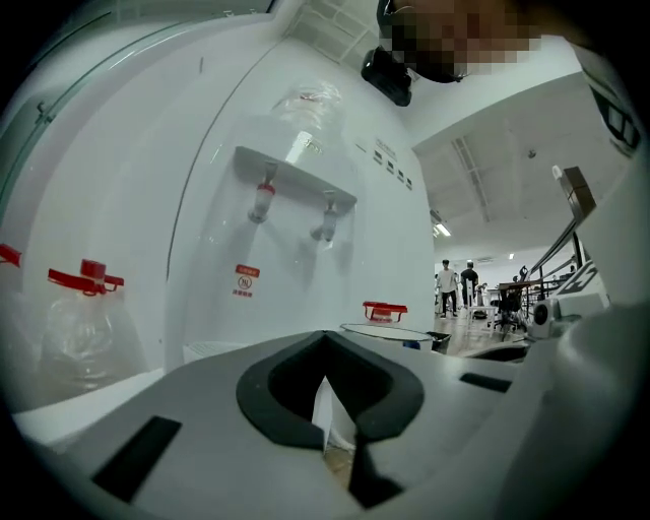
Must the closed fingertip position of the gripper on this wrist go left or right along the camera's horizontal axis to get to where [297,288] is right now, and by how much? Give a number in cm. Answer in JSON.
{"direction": "left", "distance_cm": 5.1}

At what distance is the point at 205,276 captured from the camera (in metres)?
0.17

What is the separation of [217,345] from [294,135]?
365mm

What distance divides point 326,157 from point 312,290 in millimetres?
256

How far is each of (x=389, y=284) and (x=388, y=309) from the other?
0.38m

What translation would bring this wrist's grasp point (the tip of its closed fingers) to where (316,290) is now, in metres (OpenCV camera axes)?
(-0.020, 0.003, 0.152)

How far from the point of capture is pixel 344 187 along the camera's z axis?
28.4 cm

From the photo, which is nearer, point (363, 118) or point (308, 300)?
point (308, 300)

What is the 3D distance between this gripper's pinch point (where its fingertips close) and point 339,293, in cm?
17.5

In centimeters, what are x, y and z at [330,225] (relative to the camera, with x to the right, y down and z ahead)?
(1.1, -5.2, 23.8)

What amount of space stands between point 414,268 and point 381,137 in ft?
3.44

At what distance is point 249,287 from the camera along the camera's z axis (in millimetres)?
208

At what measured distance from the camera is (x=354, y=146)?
0.78m

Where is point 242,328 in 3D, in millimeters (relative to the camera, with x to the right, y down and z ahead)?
(-116, 100, 194)

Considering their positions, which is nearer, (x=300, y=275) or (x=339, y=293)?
(x=300, y=275)

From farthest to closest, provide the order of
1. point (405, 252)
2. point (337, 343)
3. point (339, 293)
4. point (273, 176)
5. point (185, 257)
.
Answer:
point (405, 252)
point (339, 293)
point (273, 176)
point (185, 257)
point (337, 343)

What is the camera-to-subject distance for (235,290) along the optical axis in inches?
7.74

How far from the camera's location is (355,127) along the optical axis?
0.83 meters

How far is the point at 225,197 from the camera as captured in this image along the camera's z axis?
19.6 cm

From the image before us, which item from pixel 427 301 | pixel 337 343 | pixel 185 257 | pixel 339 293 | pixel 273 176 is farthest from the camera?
pixel 427 301

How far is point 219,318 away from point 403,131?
224.8cm

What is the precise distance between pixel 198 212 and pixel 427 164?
3848mm

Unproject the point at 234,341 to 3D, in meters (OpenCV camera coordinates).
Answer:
(-0.126, 0.118, 0.184)

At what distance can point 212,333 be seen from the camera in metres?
0.17

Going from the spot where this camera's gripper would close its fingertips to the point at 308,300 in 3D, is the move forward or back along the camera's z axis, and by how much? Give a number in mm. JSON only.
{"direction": "forward", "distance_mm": 143}

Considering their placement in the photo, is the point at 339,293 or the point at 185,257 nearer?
the point at 185,257

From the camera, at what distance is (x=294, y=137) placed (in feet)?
0.78
